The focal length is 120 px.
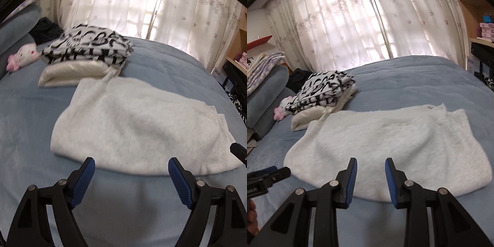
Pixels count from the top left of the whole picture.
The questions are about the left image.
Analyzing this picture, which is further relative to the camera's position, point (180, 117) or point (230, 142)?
point (230, 142)

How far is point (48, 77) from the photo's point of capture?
1.029 feet

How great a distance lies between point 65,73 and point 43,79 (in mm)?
94

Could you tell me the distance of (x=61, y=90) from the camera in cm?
33.3

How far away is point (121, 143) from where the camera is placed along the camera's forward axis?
8.56 inches

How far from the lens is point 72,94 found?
328 mm

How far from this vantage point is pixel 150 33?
0.968m

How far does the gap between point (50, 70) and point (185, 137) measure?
42.2 centimetres

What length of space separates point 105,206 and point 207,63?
1449 millimetres

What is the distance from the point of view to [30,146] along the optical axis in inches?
8.01

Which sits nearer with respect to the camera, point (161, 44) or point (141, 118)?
point (141, 118)

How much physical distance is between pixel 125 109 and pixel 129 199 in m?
0.175

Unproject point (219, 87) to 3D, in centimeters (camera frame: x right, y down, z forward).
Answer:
(67.9, -27.1, 60.0)

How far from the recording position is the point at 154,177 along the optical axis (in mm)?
205

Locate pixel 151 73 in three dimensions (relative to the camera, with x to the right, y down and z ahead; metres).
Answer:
(0.124, -0.229, 0.485)

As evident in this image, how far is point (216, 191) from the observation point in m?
0.053

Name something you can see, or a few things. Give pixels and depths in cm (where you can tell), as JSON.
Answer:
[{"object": "blue bedspread", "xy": [17, 121]}, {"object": "folded white fleece garment", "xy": [142, 129], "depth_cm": 21.9}]

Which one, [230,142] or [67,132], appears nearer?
[67,132]
